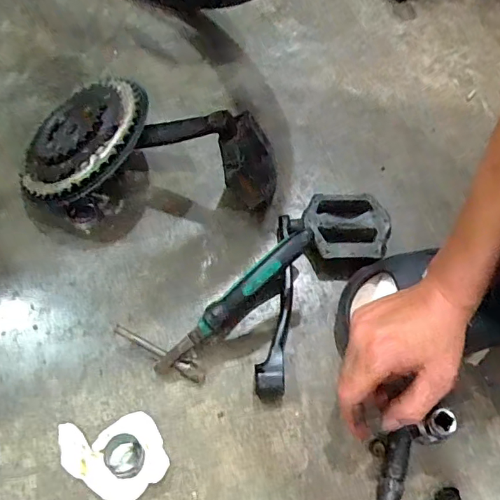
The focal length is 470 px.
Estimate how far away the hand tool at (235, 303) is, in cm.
44.5
